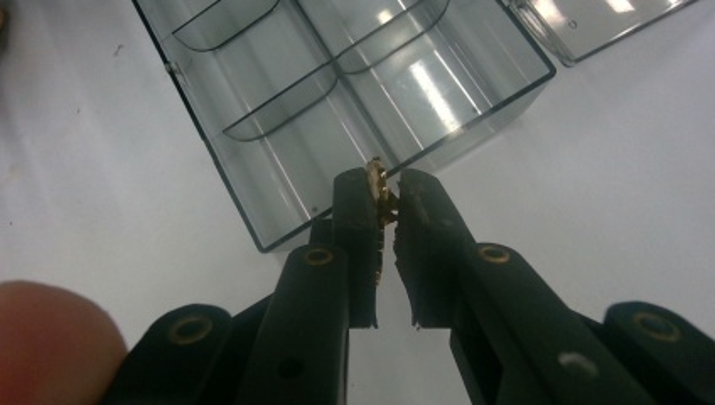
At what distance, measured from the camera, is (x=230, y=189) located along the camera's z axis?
14.1 cm

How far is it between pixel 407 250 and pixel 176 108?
17.2 cm

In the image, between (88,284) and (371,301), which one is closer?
(371,301)

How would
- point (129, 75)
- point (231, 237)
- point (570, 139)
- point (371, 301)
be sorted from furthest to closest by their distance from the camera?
point (129, 75) → point (231, 237) → point (570, 139) → point (371, 301)

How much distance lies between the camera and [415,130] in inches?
6.85

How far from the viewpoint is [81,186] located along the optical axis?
0.207m

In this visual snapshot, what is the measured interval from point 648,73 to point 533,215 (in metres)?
0.079

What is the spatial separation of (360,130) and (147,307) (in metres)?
0.143

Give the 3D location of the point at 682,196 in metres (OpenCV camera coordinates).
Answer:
(0.135, -0.002, 0.151)

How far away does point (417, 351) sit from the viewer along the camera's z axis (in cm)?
16.4

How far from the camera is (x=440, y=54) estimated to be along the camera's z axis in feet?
0.576

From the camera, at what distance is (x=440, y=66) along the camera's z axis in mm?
175

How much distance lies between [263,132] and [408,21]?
0.090m

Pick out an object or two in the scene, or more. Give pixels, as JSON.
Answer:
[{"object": "small brass gear", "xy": [383, 188]}]

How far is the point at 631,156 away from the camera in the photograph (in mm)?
157

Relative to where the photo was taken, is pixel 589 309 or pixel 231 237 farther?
pixel 231 237

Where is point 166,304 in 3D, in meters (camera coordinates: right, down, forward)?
(-0.099, 0.053, 0.189)

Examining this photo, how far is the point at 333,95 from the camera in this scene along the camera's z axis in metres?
0.183
